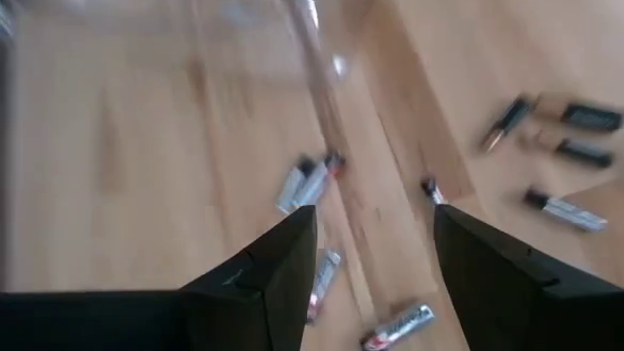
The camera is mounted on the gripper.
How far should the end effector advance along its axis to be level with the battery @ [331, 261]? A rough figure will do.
Along the gripper's pointing direction, the battery @ [331, 261] lies ahead of the fingertips by 103 mm.
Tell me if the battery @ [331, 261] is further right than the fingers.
No
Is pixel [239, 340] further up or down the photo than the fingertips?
Pixel [239, 340] is further down in the photo.
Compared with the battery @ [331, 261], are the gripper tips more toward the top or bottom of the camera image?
The gripper tips are nearer the top of the camera image than the battery @ [331, 261].
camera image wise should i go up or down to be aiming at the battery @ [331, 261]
Pointing the TCP at the battery @ [331, 261] means moving it in the image down.
